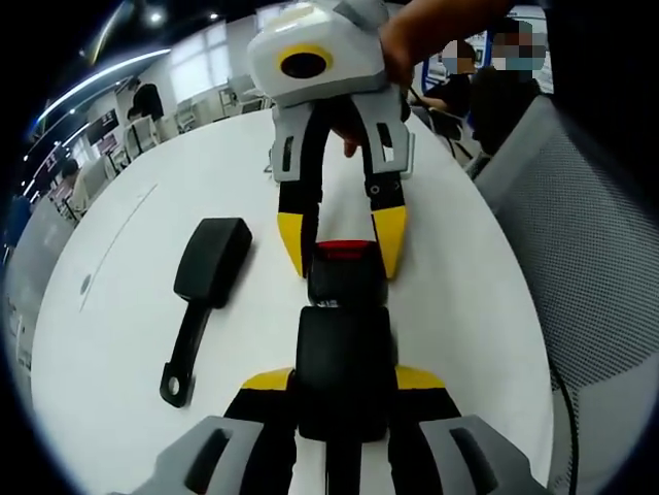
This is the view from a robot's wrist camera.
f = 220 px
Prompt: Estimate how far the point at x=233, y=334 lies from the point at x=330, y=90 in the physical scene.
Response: Roughly 17.6 cm

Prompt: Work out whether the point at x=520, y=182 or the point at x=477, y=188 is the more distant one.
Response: The point at x=477, y=188

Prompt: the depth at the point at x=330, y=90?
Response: Roughly 10.3 cm

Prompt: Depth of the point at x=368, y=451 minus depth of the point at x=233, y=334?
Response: Roughly -4.7 cm

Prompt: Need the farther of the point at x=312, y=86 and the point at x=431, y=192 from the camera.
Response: The point at x=431, y=192

